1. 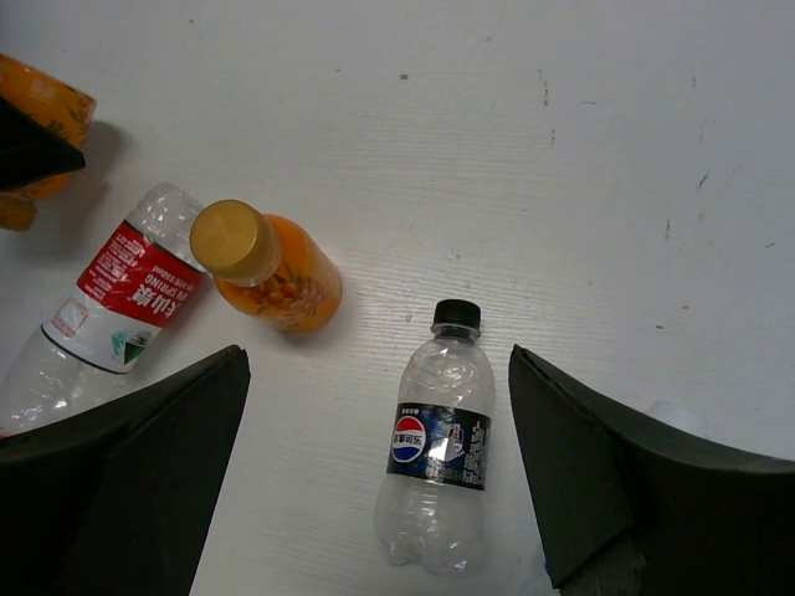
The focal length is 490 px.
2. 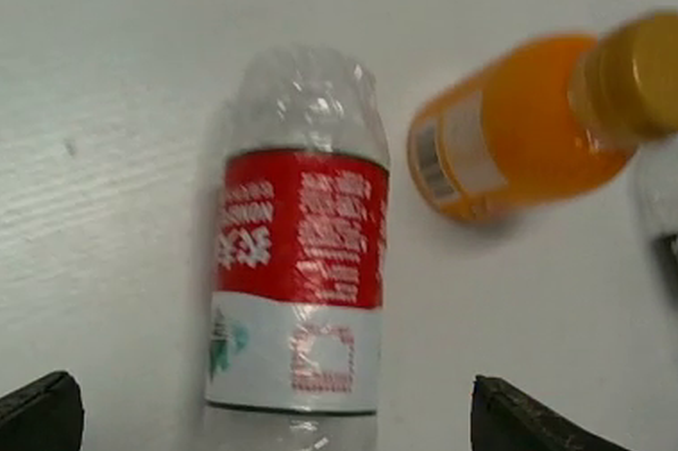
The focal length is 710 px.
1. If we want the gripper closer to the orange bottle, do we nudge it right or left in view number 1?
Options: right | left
left
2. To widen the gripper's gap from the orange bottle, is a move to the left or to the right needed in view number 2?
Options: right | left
left
